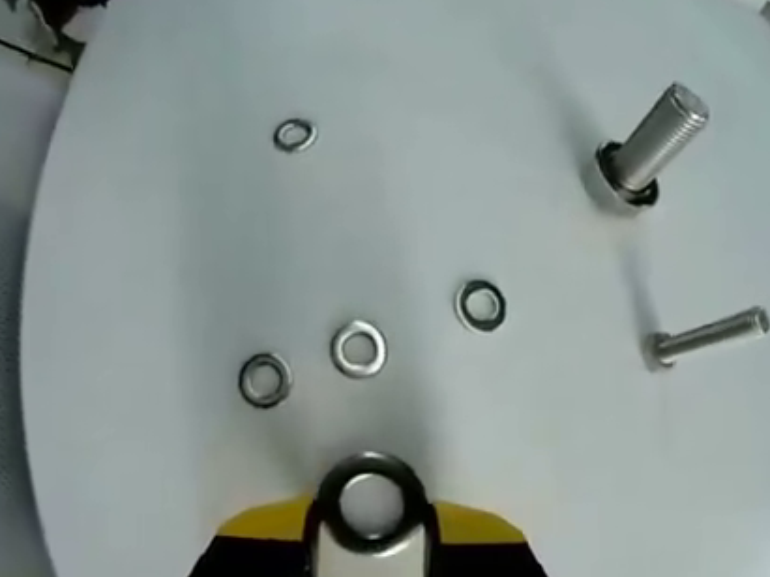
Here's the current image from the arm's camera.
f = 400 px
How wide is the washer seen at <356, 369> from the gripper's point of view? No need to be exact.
19 mm.
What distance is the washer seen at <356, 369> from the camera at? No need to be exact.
134 mm.
